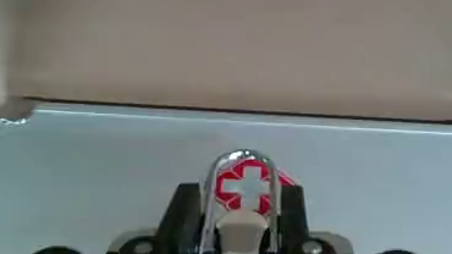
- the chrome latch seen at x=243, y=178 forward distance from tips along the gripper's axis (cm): 2.6
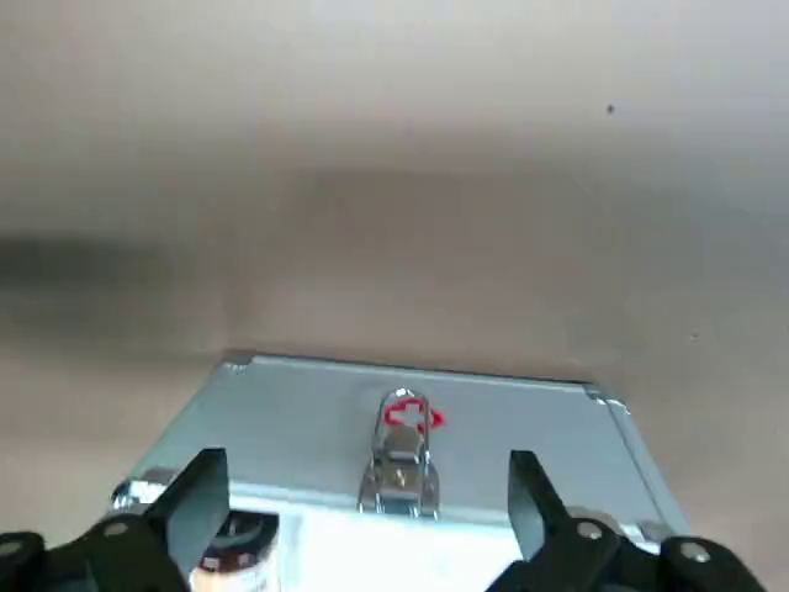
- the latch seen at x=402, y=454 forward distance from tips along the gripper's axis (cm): 5.8
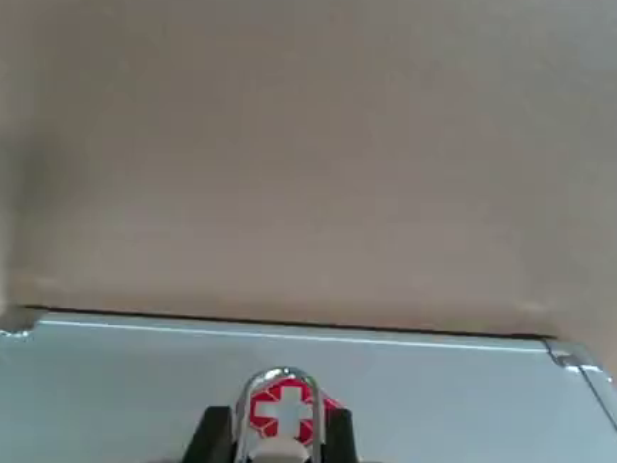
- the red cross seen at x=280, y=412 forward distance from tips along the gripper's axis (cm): 2.2
